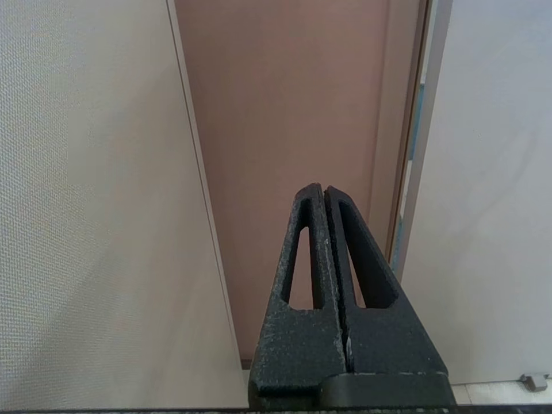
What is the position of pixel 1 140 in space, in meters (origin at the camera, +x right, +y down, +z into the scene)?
(-0.126, -0.031, 0.175)

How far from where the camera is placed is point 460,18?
397 millimetres

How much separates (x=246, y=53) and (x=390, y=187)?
28.2 cm

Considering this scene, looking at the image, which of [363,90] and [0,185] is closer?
[0,185]

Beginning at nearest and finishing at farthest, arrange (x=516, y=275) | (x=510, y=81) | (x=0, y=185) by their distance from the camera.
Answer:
(x=0, y=185), (x=510, y=81), (x=516, y=275)

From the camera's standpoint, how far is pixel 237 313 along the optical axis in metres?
0.774

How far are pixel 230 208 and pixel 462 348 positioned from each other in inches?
19.89

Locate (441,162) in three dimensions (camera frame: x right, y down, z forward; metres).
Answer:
(0.218, -0.059, 0.484)

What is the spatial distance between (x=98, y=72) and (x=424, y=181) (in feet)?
1.339

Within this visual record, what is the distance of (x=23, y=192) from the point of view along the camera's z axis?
0.188 m

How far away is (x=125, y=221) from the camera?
29.4 cm

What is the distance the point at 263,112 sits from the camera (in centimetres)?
54.4

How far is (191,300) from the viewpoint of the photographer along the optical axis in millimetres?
466

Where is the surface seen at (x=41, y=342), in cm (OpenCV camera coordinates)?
(-12.4, 7.2, 19.9)

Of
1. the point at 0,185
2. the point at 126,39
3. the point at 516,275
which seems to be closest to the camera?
the point at 0,185

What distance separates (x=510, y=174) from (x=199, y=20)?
45.5cm

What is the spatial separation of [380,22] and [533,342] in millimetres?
634

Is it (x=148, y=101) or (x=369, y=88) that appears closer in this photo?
(x=148, y=101)

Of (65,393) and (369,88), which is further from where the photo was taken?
(369,88)

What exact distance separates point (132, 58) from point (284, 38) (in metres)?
0.241

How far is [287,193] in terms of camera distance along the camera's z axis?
0.612m

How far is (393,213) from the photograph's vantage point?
58.1 cm

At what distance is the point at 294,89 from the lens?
0.524m
